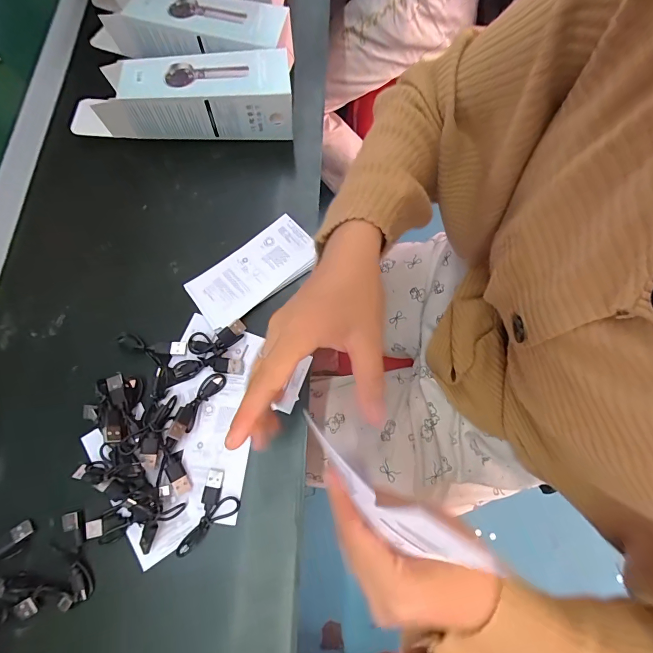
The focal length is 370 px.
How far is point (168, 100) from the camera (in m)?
0.344
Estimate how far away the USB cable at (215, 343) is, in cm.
33.1
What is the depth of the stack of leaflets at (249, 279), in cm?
35.3
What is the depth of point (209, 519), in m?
0.286
